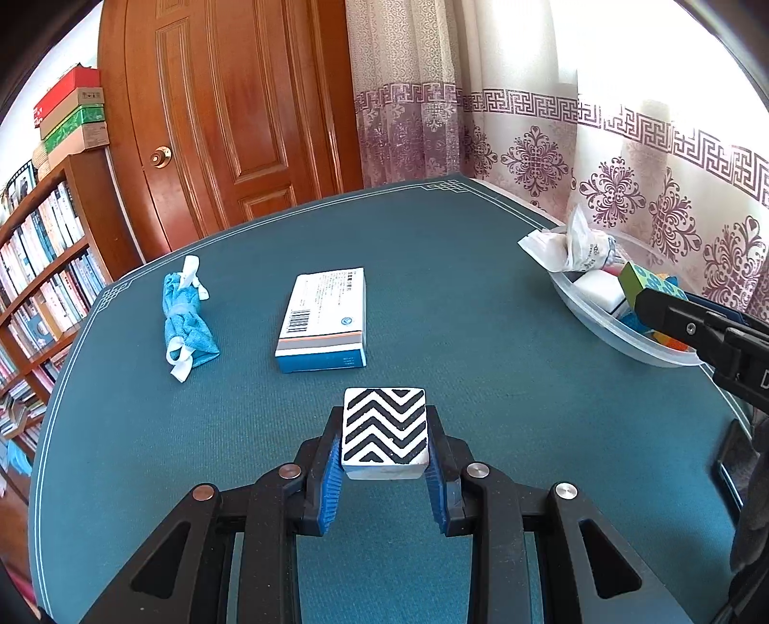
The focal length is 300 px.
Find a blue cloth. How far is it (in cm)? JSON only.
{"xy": [185, 323], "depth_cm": 21.0}
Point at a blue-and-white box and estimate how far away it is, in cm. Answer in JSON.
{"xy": [324, 323], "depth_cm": 22.0}
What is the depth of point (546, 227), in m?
0.359
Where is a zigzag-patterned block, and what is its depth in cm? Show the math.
Location: (385, 421)
Opposite edges: (342, 433), (427, 433)
Size in the image = 427 - 342 = 85 px
Real size ~ 2.9 cm
Distance from the camera = focal length * real size / size in the image = 300 * 2.9 / 85 = 10.2 cm
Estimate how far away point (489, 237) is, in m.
0.341
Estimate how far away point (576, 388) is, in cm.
18.1
